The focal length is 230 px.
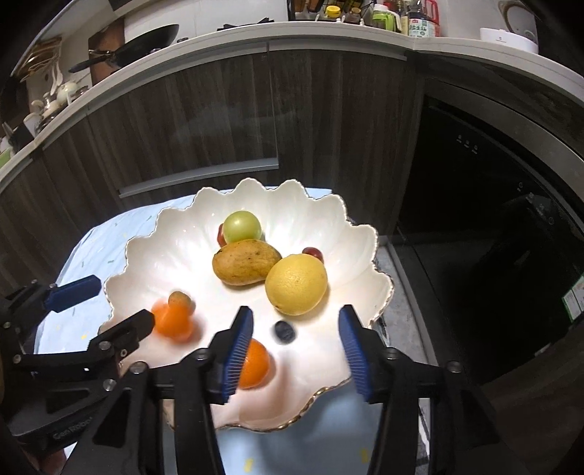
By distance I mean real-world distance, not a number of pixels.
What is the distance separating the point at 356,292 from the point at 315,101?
51.4cm

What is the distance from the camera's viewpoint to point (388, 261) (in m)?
0.87

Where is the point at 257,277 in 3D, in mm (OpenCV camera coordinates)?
(-40, 27, 234)

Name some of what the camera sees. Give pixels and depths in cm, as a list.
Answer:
- blueberry (285, 331): 20.0 cm
- motion-blurred orange (173, 320): 17.3 cm
- white scalloped bowl (175, 234): 26.9 cm

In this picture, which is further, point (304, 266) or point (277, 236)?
point (277, 236)

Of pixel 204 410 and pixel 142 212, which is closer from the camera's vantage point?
pixel 204 410

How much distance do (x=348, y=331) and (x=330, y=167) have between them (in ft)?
2.04

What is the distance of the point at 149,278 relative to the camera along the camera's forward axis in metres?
0.23

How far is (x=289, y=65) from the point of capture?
410mm

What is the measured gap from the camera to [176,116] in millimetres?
468

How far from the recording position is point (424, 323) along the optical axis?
24.11 inches

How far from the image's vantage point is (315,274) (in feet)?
0.63

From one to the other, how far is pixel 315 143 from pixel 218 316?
534 millimetres

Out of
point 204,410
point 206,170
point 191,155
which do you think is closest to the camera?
point 204,410

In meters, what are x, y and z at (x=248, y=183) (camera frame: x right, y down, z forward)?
(-0.063, -0.092, 0.289)

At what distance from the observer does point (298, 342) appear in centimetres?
19.8

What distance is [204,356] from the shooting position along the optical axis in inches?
2.76

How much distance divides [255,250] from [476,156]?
1.492 feet
